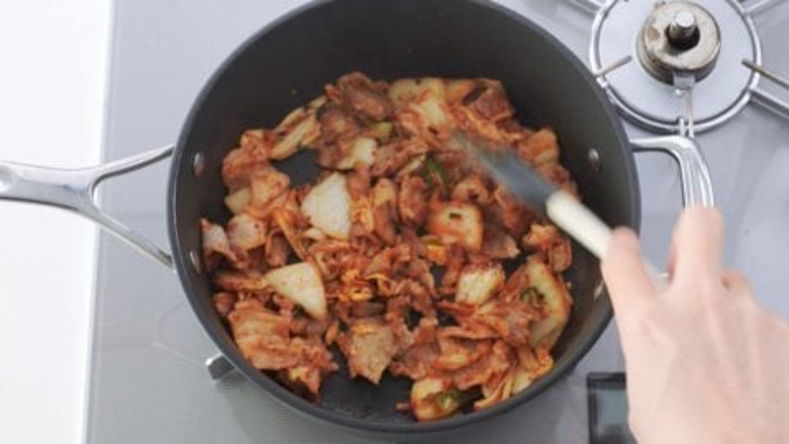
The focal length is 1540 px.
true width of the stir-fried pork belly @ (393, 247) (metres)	0.225
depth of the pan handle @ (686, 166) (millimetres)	864
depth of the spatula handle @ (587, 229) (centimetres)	81.9
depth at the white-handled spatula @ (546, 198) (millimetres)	899
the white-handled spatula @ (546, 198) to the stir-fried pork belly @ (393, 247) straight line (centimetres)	11.5
